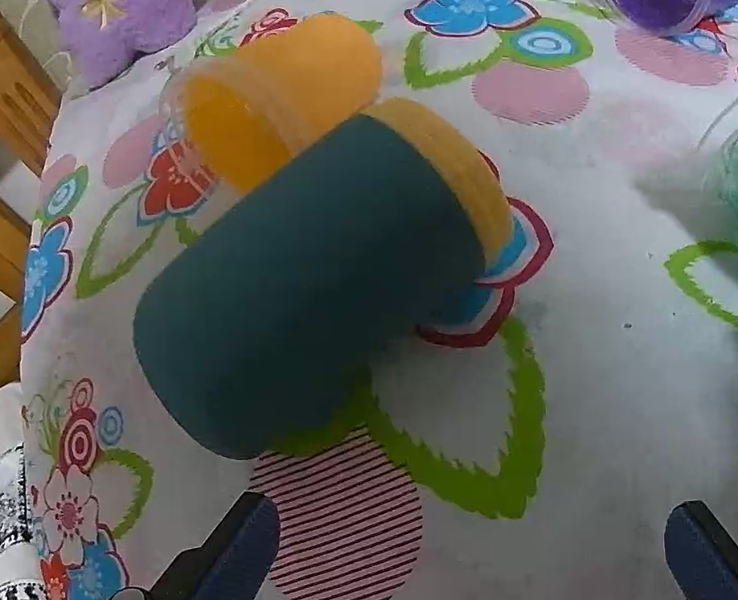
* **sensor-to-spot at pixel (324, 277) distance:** 12.5 centimeters.
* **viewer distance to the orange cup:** 16.0 centimeters.
